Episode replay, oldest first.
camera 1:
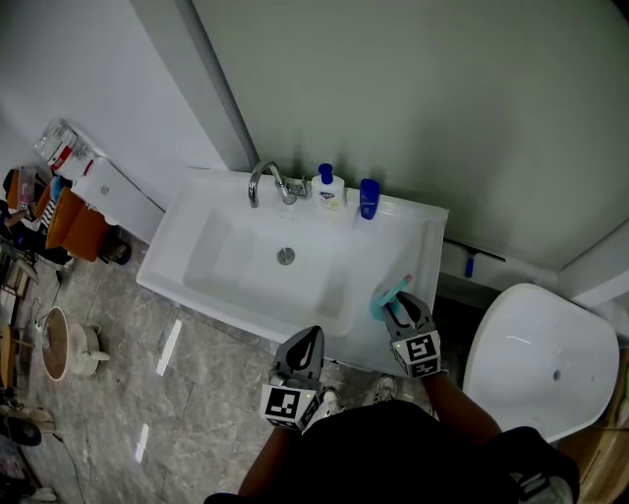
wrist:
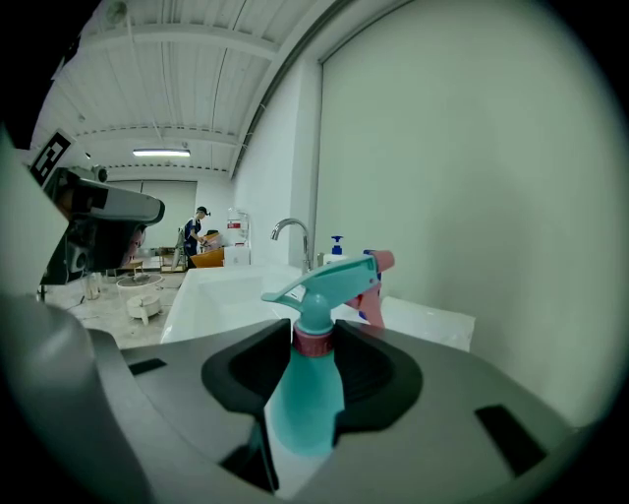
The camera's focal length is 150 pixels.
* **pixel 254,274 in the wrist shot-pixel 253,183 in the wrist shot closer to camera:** Pixel 254,274 in the wrist shot
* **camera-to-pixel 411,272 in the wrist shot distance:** 45 cm
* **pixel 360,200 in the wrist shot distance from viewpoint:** 62 cm
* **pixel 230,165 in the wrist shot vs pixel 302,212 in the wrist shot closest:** Pixel 302,212 in the wrist shot
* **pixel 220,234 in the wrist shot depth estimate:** 352 cm
